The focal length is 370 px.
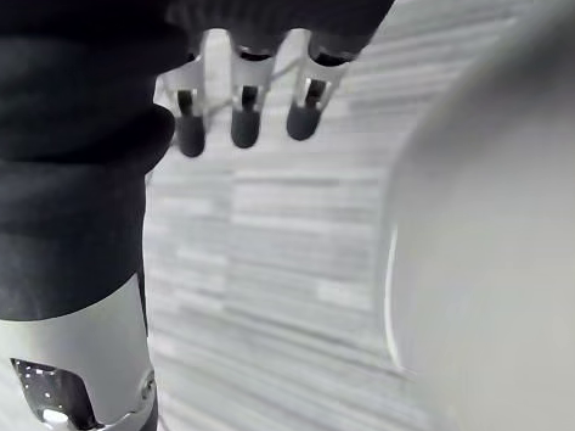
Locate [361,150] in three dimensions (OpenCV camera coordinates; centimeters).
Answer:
(13.3, -11.9, 68.1)

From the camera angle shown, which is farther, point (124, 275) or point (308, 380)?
point (308, 380)

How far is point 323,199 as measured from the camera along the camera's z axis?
28.47 inches

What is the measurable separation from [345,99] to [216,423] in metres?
0.766

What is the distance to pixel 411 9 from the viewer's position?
634mm

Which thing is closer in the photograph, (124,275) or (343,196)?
(124,275)

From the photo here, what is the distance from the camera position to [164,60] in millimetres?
56

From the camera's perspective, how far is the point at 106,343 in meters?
0.083

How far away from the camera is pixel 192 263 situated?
0.912 m

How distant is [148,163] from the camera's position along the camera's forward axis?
71 mm

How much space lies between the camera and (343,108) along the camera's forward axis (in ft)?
2.298

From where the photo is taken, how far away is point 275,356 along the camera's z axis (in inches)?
30.67

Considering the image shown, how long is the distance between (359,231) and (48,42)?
66.7 cm

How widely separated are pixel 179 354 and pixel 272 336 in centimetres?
30.3

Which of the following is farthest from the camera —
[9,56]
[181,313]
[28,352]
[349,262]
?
[181,313]

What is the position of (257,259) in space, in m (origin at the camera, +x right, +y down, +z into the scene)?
(-0.067, 0.096, 0.807)

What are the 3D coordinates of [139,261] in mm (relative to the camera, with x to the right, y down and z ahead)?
(-38, 11, 91)

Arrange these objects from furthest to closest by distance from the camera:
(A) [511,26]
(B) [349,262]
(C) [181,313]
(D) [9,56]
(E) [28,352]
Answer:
(C) [181,313], (B) [349,262], (A) [511,26], (E) [28,352], (D) [9,56]

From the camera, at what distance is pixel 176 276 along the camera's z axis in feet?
3.094

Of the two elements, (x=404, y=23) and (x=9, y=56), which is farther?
(x=404, y=23)

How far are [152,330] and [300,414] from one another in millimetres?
471

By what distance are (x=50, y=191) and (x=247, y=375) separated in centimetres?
84.3

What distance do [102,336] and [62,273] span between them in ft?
0.076
